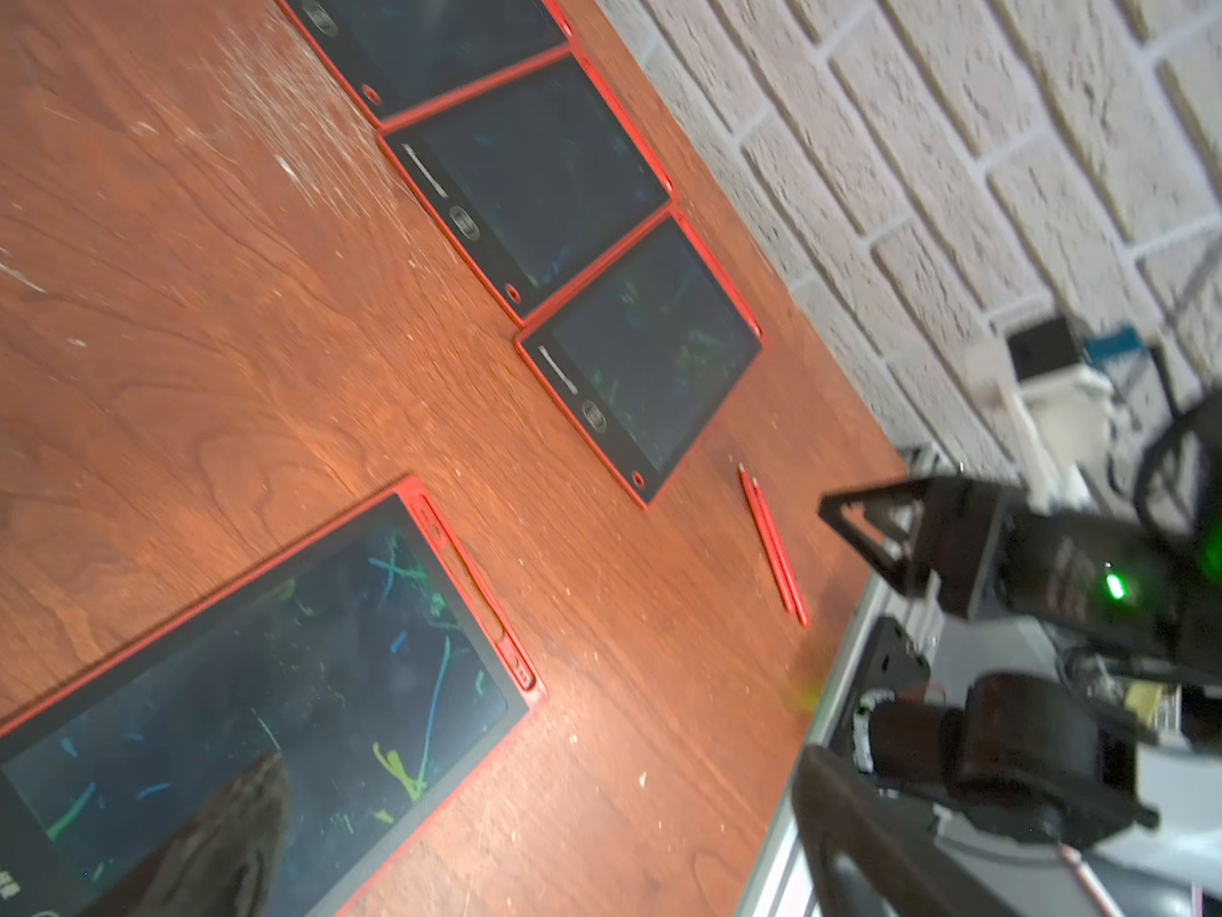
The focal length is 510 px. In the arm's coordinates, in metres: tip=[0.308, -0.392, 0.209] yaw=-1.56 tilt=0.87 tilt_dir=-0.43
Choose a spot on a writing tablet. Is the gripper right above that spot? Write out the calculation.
Writing tablet: pixel (529, 170)
Going straight down, the gripper lands at: (379, 684)
Offset right in the image ~ 0.075 m
Offset up in the image ~ 0.326 m
Image right, in the arm's axes = (cos(yaw), sin(yaw)) = (cos(-1.56), sin(-1.56)) = (0.011, -1.000)
Image up, in the arm's axes = (-sin(yaw), cos(yaw)) = (1.000, 0.011)
Move = offset right * image right + offset up * image up = 0.075 * (0.011, -1.000) + 0.326 * (1.000, 0.011) = (0.327, -0.071) m
New position = tip + move = (0.308, -0.392) + (0.327, -0.071) = (0.635, -0.463) m
Distance to move = sqrt(0.327**2 + (-0.071)**2) = 0.335 m
Lined up (within 0.02 m)? 0.335 >= 0.02, so no
